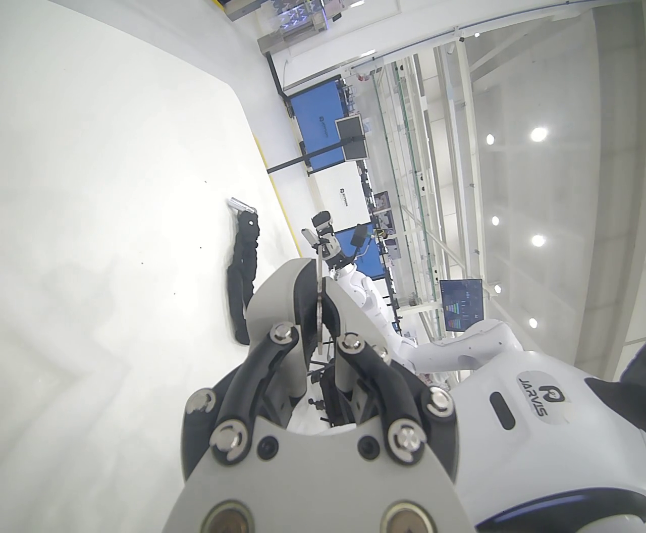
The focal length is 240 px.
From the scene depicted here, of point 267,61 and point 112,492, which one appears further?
point 267,61

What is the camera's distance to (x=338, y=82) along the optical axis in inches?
154.65

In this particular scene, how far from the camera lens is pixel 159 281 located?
0.928 ft

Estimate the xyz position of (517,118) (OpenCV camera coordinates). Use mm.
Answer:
(3086, -2482, 3501)

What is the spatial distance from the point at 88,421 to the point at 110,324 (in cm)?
8.2

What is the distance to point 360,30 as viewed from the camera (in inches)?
133.18

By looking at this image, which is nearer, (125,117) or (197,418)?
(197,418)

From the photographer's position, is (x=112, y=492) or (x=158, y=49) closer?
(x=112, y=492)

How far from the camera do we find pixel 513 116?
355.8 centimetres

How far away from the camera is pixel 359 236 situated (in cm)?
58.6

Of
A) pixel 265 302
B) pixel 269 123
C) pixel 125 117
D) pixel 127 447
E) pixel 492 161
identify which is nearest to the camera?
pixel 265 302

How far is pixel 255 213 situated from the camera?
487 millimetres

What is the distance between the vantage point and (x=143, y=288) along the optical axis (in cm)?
25.9

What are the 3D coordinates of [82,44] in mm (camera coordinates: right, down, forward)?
(-268, -263, 234)

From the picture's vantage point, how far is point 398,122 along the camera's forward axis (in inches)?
195.22

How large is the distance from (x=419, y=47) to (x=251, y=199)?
470.6 centimetres

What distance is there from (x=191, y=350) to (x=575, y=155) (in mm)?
4784

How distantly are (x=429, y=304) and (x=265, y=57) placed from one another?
223.06 inches

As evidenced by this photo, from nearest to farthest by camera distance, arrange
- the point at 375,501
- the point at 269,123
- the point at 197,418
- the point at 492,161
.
1. the point at 375,501
2. the point at 197,418
3. the point at 269,123
4. the point at 492,161

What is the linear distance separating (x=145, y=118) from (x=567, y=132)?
4764 mm

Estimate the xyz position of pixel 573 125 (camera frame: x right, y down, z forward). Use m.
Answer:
(3.356, -2.015, 2.837)

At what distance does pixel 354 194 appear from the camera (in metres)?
4.34

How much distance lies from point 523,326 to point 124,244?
19.362 feet
